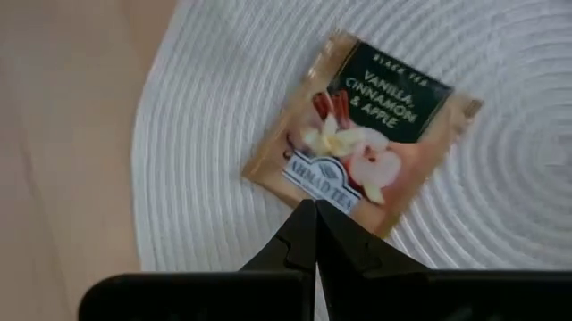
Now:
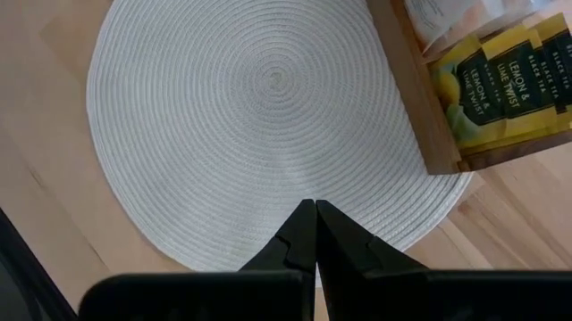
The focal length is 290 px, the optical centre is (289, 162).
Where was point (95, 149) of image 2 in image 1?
[134, 149]
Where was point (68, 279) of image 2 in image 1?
out of view
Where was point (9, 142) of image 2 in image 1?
[23, 105]
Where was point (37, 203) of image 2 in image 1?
[31, 214]
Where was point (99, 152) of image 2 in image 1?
[140, 158]
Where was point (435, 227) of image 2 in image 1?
out of view
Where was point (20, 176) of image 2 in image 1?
[22, 163]
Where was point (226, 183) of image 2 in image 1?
hidden
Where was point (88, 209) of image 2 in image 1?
[99, 254]
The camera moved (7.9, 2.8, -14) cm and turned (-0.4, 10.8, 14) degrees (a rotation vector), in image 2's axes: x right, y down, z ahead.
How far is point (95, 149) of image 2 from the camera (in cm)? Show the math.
In image 1: (134, 149)
Lens distortion: small
With the camera's turn undone = (134, 149) rotated by (0.4, -10.8, -14) degrees = (57, 195)
Disparity in y = 195 - 149 = 46 px
Pixels from centre = 195 - 162 = 33 px
Depth = (focal length * move down - pixels from centre * move ahead) / disparity = (290 * 2.8 - 33 * (-14)) / 46 = (812 - (-462)) / 46 = 1274 / 46 = 27.7 cm
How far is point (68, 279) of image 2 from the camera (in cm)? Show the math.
In image 1: out of view, so can't triangulate
Depth by eye: about 26.9 cm
